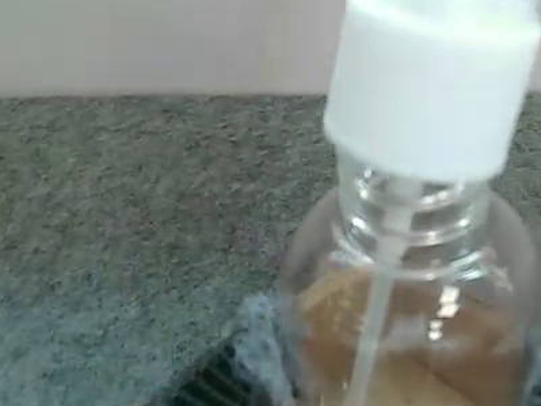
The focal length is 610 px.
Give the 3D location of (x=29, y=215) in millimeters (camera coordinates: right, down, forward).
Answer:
(-95, 5, 253)

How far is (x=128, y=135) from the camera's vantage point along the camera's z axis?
27.9 cm

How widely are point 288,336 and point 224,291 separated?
0.092 metres

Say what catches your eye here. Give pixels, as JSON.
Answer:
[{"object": "clear capped bottle", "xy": [406, 299]}]

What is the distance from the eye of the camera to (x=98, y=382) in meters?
0.193

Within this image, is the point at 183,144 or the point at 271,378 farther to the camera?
the point at 183,144

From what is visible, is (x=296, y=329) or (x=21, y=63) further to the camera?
(x=21, y=63)

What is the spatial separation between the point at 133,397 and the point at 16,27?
201mm

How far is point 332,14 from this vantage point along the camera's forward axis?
263 millimetres

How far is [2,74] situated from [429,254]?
288 millimetres

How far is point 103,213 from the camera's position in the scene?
0.246 metres

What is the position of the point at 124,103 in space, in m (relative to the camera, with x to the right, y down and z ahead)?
(-0.068, -0.046, 0.296)

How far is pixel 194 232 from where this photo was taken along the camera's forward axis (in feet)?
0.754

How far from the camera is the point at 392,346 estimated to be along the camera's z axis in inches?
4.44

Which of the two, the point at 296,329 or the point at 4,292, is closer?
the point at 296,329

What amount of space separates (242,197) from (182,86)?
0.095 m

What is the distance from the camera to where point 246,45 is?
284 mm

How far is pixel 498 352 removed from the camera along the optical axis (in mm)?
107
